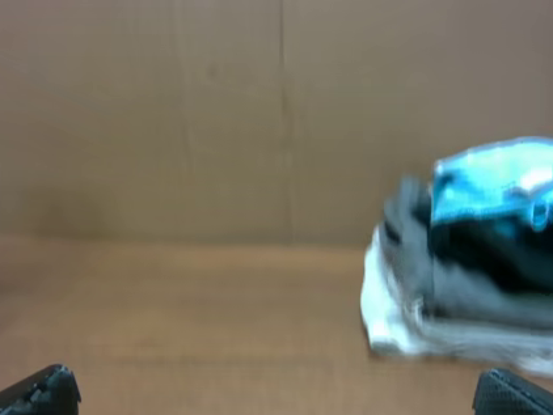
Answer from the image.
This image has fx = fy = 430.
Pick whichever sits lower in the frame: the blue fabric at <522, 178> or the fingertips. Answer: the fingertips
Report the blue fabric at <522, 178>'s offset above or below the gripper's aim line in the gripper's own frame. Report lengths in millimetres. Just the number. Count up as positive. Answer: -43
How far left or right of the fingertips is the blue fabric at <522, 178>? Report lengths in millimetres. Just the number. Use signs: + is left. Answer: -224
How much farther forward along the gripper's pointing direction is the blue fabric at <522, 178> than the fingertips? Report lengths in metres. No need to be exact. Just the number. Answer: 0.30
